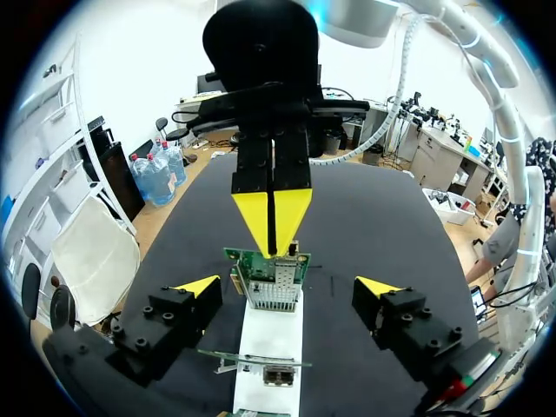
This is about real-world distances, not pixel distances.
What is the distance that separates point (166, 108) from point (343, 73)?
98.63 inches

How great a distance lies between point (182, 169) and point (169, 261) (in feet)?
5.700

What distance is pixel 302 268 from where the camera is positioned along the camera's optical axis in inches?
5.64

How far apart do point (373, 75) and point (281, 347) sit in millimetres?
3000

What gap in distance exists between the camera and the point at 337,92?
208.0 cm

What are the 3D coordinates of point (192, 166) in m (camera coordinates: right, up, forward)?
(-1.168, 0.574, 2.011)

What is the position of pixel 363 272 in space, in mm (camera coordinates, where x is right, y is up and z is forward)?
(132, -102, 282)

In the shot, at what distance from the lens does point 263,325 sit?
20.2 cm

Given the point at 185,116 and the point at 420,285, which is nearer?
the point at 420,285

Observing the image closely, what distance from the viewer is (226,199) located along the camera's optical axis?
0.402 m

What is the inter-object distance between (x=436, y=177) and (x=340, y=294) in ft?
6.327

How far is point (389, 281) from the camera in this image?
266mm

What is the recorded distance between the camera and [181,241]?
1.011 ft

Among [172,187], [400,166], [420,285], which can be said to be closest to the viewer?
[420,285]

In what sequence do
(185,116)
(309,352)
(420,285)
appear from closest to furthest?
(309,352) < (420,285) < (185,116)

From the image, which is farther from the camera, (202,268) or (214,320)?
(202,268)

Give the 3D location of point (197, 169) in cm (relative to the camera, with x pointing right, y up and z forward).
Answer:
(-105.5, 50.8, 195.5)

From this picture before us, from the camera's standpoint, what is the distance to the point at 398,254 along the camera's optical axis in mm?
306

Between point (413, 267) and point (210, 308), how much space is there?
35.5 centimetres

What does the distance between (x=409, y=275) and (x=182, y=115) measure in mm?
2988

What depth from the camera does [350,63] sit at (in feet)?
6.016

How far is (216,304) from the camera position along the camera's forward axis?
0.295 feet

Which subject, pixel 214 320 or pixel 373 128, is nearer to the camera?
pixel 214 320
